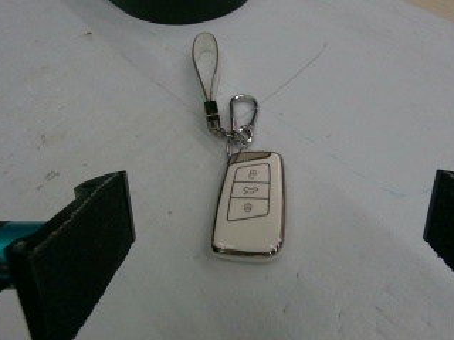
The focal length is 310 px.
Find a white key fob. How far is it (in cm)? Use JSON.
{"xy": [248, 230], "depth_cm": 16.2}
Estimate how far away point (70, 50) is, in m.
0.258
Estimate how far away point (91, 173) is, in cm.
19.7
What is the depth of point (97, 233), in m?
0.074
